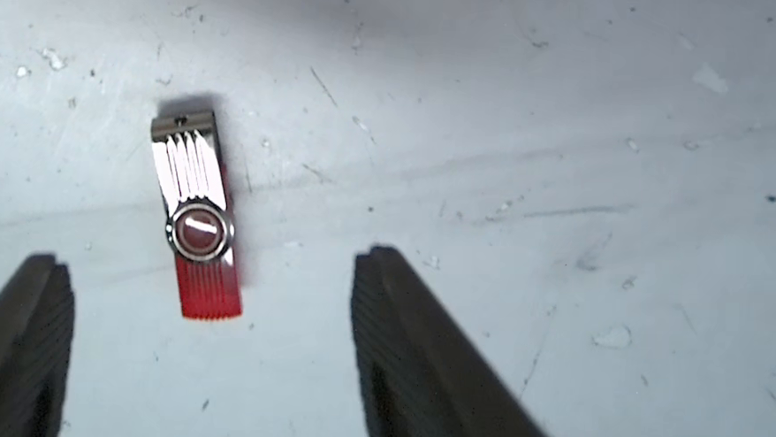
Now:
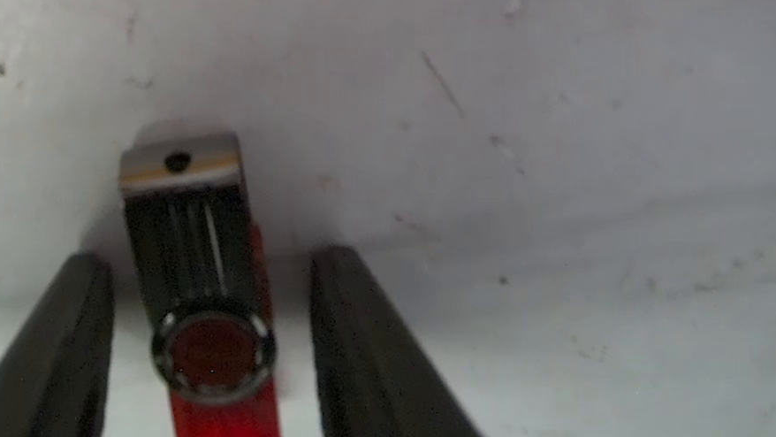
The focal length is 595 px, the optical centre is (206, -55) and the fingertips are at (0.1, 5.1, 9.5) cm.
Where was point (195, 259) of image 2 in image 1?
[191, 173]
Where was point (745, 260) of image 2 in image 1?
[513, 201]
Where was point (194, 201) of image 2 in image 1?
[190, 138]
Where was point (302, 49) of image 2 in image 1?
[247, 65]
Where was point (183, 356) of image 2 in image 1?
[183, 231]
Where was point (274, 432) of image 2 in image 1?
[235, 289]
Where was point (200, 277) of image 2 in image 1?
[194, 184]
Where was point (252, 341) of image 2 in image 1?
[221, 226]
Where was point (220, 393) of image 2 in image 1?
[203, 253]
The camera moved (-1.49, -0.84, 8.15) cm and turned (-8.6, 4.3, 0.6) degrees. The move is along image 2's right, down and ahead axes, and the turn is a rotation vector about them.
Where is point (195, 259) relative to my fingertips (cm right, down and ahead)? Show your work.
Same point in image 1: (191, 173)
Lens distortion: small
Without the rotation = (191, 173) rotated by (8.6, -4.3, -0.6) degrees = (150, 77)
Shift in y = 77 - 259 = -182 px
Pixels from centre = 77 - (-55) = 132 px
Depth = (focal length × move down - pixels from centre × move ahead) / shift = (595 × (-0.84) - 132 × 8.15) / (-182) = (-499.8 - 1075.8) / (-182) = -1575.6 / (-182) = 8.7 cm
Right of the camera ≈ -0.2 cm
Down from the camera ≈ 4.3 cm
Offset = (right, down, depth) - fingertips = (-0.2, 4.3, 8.7) - (0.1, 5.1, 9.5) = (-0.3, -0.8, -0.8) cm
Between the fingers? maybe
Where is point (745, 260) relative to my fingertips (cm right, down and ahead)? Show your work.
Same point in image 1: (513, 201)
Lens distortion: small
Without the rotation = (513, 201) rotated by (8.6, -4.3, -0.6) degrees = (447, 92)
Shift in x = 447 - 745 = -298 px
Pixels from centre = 447 - 206 = 241 px
Depth = (focal length × move right - pixels from centre × move ahead) / shift = (595 × (-1.49) - 241 × 8.15) / (-298) = (-886.55 - 1964.15) / (-298) = -2850.7 / (-298) = 9.6 cm
Right of the camera ≈ 8.7 cm
Down from the camera ≈ 4.7 cm
Offset = (right, down, depth) - fingertips = (8.7, 4.7, 9.6) - (0.1, 5.1, 9.5) = (8.6, -0.4, 0.1) cm
Between the fingers? no
